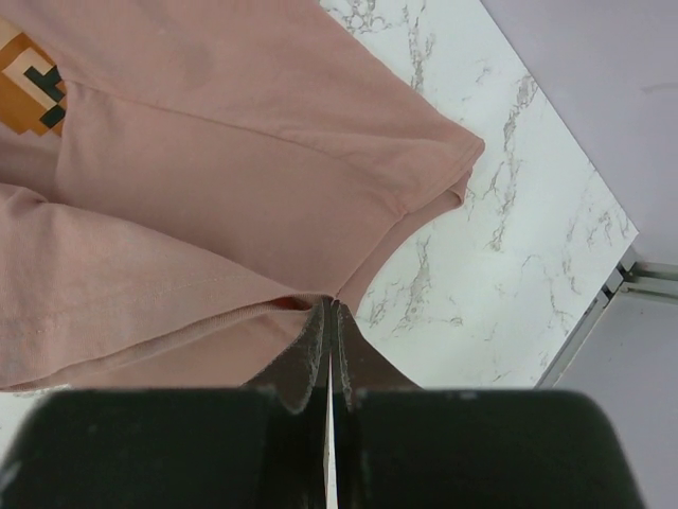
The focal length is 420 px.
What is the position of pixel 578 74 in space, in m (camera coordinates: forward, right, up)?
(0.320, 0.189, 0.141)

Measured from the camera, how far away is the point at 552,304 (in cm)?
37.9

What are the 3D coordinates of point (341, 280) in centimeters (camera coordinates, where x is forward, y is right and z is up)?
(30.3, 0.3, -1.8)

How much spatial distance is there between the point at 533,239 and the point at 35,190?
1.211 ft

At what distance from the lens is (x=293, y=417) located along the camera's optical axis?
4.3cm

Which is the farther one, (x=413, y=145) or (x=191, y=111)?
(x=413, y=145)

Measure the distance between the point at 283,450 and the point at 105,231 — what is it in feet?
0.716

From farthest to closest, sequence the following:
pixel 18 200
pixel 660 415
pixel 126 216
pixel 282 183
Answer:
pixel 660 415 > pixel 282 183 > pixel 126 216 > pixel 18 200

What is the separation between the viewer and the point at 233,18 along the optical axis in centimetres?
26.2

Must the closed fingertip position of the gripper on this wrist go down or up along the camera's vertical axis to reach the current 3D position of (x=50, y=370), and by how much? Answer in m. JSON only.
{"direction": "down", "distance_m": 0.042}

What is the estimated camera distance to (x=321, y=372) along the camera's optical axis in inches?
3.41

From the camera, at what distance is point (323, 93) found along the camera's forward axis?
0.939ft

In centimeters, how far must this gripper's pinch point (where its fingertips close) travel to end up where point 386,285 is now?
17.2

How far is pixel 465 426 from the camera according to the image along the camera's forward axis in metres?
0.033

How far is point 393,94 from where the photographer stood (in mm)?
303

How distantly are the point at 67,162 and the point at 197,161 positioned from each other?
7.2cm

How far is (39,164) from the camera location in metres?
0.232

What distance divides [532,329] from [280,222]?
250 millimetres

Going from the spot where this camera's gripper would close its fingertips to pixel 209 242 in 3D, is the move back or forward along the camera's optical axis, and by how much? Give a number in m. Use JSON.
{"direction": "forward", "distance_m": 0.119}

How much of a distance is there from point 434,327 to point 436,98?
0.591 ft

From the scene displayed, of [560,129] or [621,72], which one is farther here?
[560,129]

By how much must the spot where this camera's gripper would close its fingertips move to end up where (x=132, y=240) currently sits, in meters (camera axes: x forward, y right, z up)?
(0.078, -0.110, 0.029)

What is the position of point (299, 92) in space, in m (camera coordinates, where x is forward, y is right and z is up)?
(0.280, -0.026, 0.110)

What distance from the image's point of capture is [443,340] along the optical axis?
339 millimetres

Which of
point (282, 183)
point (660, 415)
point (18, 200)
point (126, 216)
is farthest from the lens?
point (660, 415)

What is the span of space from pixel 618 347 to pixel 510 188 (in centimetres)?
21.9

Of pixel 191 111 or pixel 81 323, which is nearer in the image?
pixel 81 323
